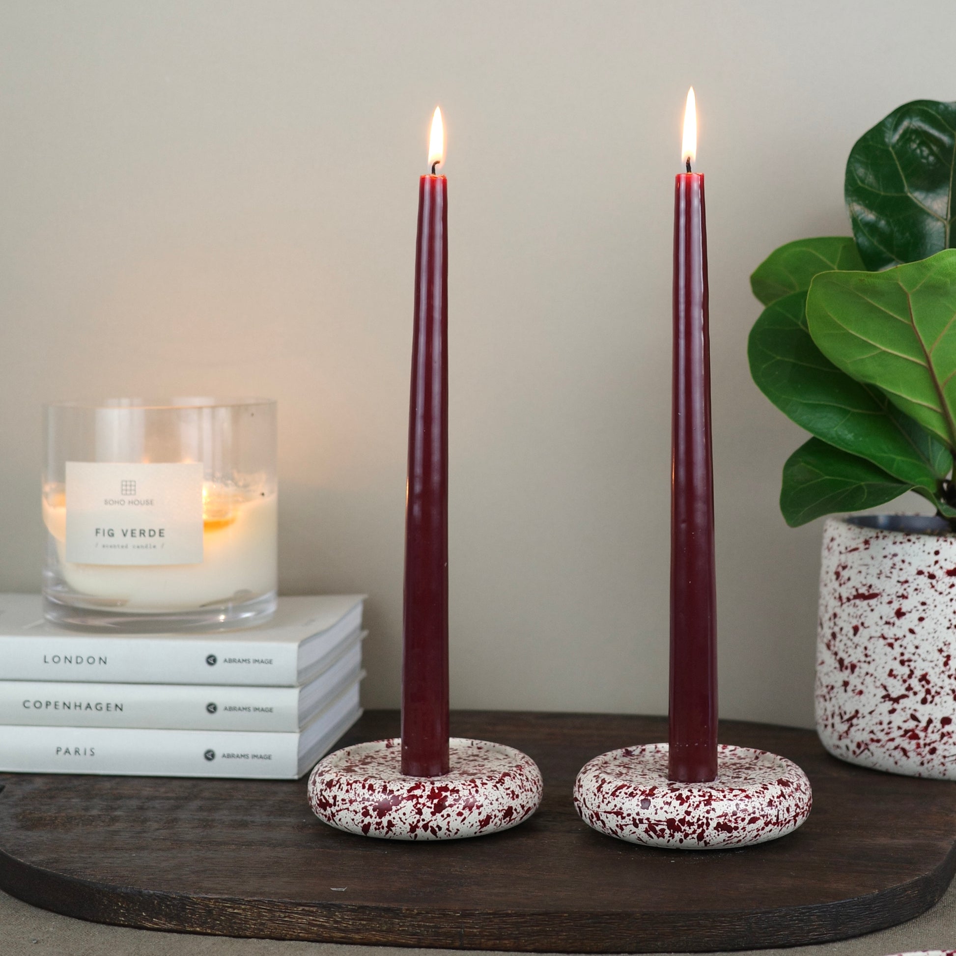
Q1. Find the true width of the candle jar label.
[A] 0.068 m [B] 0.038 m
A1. A

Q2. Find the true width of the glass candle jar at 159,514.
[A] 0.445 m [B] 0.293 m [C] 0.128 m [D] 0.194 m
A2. C

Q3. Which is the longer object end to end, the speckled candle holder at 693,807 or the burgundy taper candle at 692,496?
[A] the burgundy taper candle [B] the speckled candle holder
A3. A

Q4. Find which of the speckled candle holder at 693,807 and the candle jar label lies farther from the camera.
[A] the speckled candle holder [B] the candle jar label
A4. B

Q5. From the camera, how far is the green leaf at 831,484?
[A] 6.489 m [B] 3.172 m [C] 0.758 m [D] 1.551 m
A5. C

